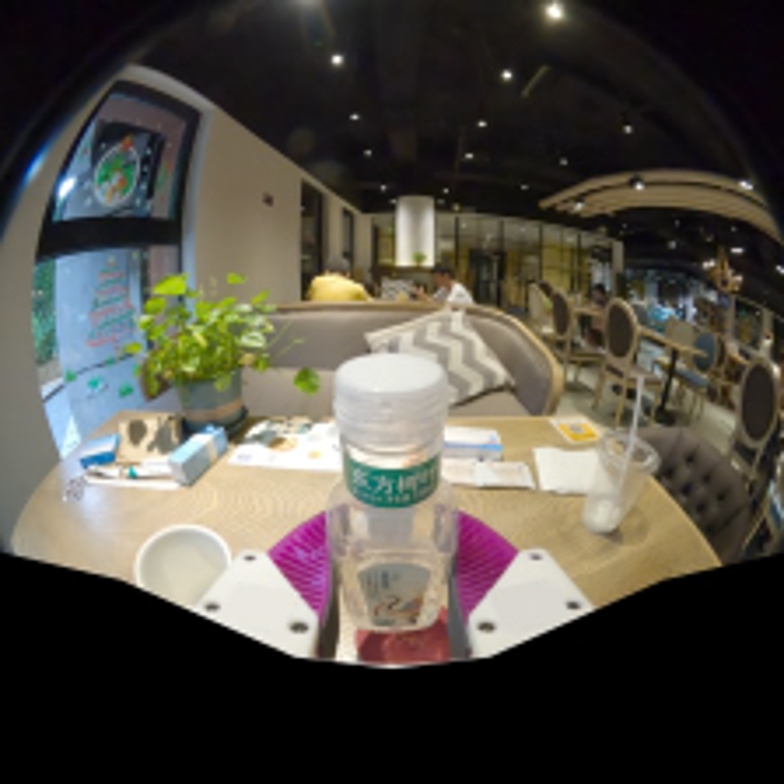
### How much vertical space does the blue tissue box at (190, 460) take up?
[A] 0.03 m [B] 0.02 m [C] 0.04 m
[C]

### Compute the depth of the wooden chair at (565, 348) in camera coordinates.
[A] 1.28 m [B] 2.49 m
[B]

